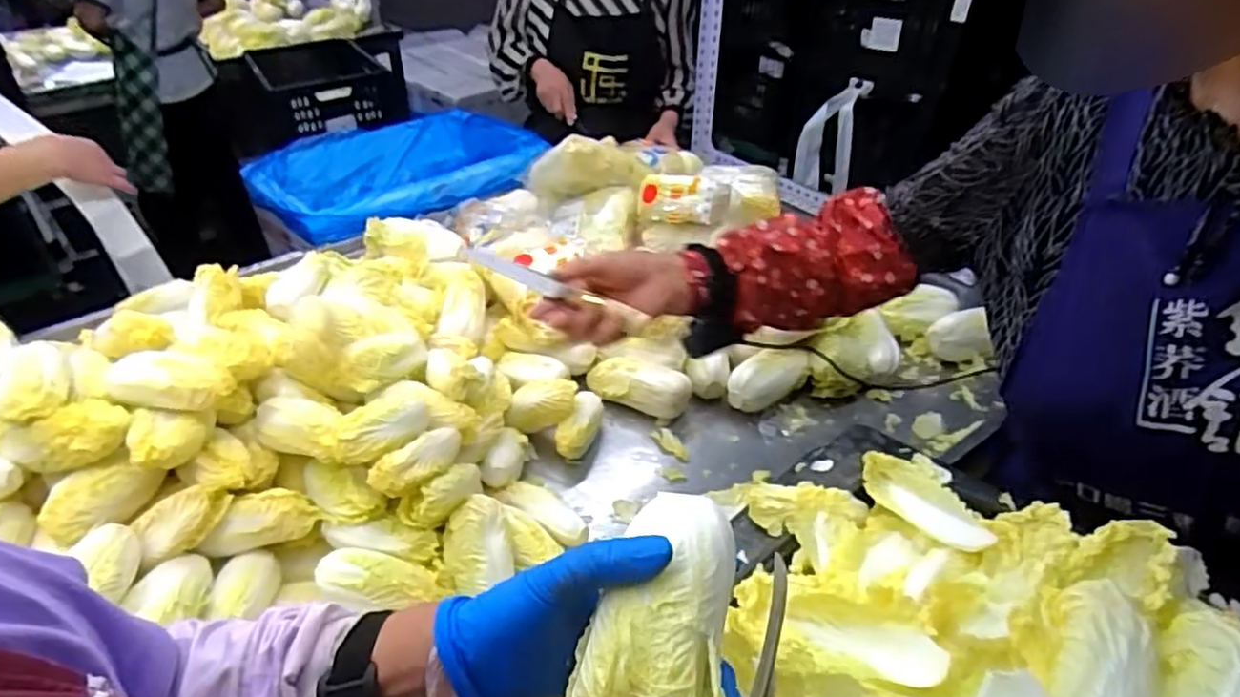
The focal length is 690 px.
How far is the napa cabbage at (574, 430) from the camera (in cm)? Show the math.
Endpoints: (599, 397), (560, 457)
True size: about 9.9 cm
Size in pixels = sqrt((599 - 560)^2 + (457 - 397)^2) = 72 px
Depth = focal length * true size / size in pixels = 690 * 9.9 / 72 = 94.9 cm
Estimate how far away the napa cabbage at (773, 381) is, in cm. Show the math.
Endpoints: (726, 398), (809, 356)
True size: about 13.5 cm
Size in pixels = sqrt((809 - 726)^2 + (398 - 356)^2) = 93 px
Depth = focal length * true size / size in pixels = 690 * 13.5 / 93 = 100.2 cm
